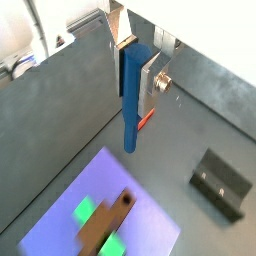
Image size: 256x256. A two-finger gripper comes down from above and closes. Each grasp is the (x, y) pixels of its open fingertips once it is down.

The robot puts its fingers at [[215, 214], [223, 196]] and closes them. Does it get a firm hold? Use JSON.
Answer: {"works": true}

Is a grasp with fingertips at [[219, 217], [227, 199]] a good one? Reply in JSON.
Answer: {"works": true}

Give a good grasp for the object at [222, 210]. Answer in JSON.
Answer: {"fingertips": [[211, 212], [222, 192]]}

